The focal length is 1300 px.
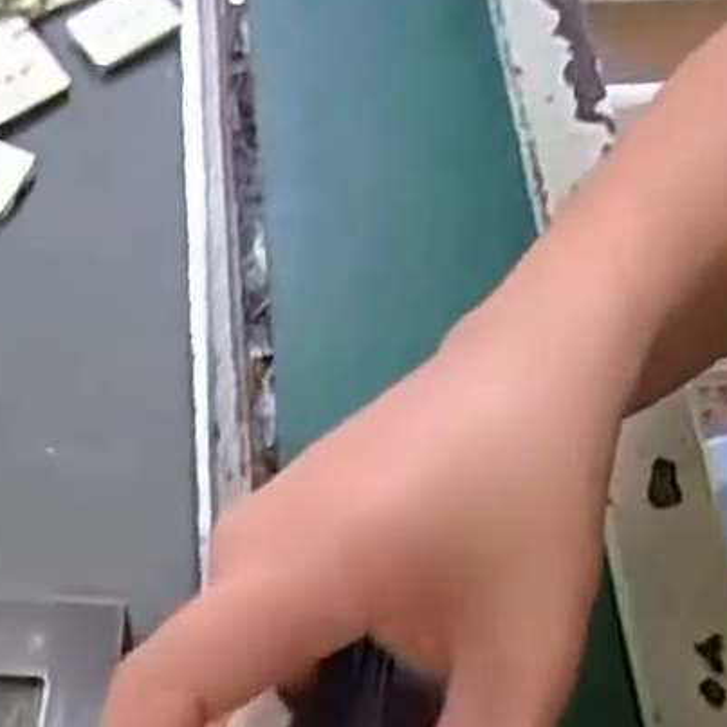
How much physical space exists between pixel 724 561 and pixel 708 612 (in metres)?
0.018

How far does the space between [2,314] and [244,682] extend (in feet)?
0.716

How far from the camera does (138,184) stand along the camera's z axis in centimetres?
44.4

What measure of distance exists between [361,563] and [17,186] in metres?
0.238

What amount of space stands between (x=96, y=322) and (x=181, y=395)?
37 mm

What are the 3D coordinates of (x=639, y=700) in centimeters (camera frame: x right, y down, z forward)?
(7.9, 9.7, 40.3)

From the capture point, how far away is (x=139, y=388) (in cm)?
41.8

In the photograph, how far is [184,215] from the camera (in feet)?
1.472

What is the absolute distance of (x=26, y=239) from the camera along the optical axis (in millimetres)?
422

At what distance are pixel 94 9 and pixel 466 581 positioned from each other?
0.295 meters

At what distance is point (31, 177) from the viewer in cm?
42.8

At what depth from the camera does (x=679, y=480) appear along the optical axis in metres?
0.439

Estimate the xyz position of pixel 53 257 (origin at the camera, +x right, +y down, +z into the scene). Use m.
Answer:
(-0.104, -0.035, 0.425)

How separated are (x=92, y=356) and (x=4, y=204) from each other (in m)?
0.060

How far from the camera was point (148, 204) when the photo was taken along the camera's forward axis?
1.455 feet

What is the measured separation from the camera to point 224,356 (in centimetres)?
43.9

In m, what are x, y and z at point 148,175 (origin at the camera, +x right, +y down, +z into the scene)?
(-0.075, -0.066, 0.447)

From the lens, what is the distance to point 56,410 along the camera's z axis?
1.334ft
